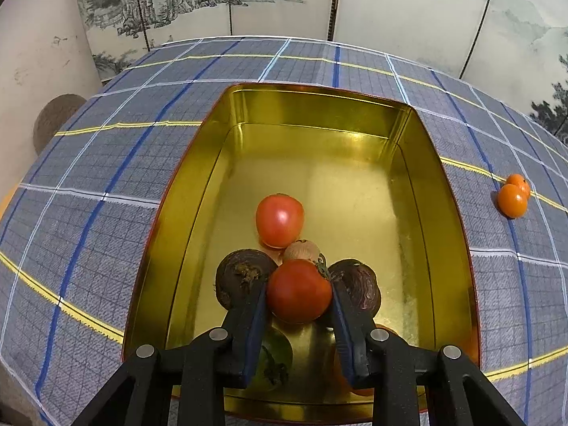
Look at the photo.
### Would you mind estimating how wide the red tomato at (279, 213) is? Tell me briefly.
Around 29 mm, I'd say.

